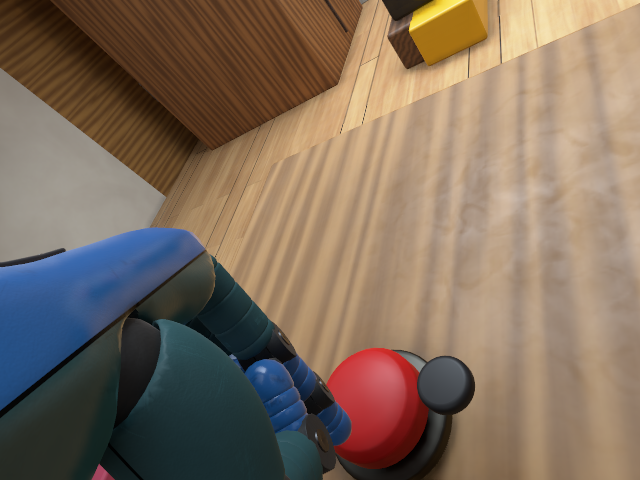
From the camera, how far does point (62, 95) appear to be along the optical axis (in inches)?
116.78

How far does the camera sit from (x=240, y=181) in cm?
273.1

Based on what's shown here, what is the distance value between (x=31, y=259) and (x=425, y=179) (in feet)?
1.524

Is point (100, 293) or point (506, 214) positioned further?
point (506, 214)

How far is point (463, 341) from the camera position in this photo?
0.357 metres

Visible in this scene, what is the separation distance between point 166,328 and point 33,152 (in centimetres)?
327.1

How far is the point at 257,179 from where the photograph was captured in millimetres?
2592

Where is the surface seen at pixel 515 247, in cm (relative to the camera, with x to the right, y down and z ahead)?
(17.4, 0.7, 37.9)

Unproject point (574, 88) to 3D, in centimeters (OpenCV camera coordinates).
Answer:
(26.6, -15.9, 44.6)

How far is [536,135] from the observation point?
44.0 centimetres

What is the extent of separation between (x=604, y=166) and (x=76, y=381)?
1.408ft

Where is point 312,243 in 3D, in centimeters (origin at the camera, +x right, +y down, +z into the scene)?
(-1.0, 0.5, 56.9)

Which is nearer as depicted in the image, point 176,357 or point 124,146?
point 176,357

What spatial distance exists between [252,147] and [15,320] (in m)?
2.987

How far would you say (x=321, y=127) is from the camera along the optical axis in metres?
2.473

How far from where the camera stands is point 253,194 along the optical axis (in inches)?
98.63

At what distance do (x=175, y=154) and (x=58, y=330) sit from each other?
3.813 metres

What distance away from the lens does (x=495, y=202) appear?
42.2cm

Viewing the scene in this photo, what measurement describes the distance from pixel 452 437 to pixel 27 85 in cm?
340.4

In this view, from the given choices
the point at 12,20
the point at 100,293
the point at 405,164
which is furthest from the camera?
the point at 12,20

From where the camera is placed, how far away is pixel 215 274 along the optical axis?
13.6cm

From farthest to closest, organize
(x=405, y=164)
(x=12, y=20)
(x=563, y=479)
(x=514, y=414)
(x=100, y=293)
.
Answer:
(x=12, y=20), (x=405, y=164), (x=514, y=414), (x=563, y=479), (x=100, y=293)

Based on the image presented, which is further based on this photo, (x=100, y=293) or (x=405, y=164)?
(x=405, y=164)
